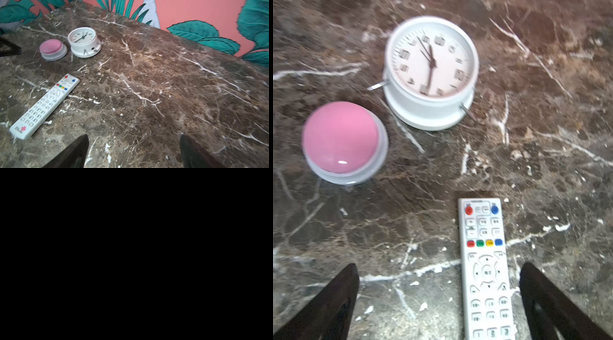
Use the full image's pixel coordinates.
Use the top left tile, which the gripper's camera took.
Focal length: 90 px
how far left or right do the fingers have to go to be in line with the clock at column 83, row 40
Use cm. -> Left by 18.1 cm.
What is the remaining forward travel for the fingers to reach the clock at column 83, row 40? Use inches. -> 13.0 in.
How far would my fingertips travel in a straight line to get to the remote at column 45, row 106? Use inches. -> 11.4 in.
